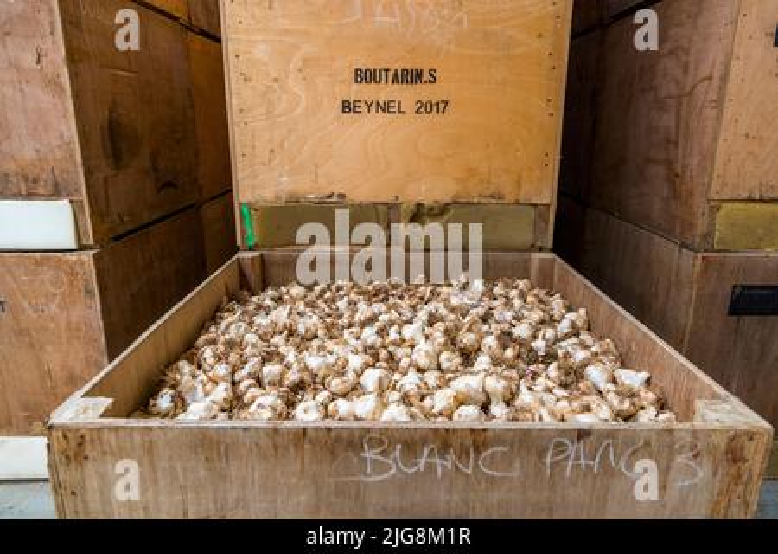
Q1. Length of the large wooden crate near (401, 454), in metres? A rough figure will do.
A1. 1.1

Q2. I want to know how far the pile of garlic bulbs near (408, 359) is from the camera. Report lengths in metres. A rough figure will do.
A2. 1.5

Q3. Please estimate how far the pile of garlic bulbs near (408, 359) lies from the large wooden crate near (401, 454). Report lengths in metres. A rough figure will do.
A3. 0.4

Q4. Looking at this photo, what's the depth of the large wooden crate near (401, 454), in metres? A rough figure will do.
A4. 1.1

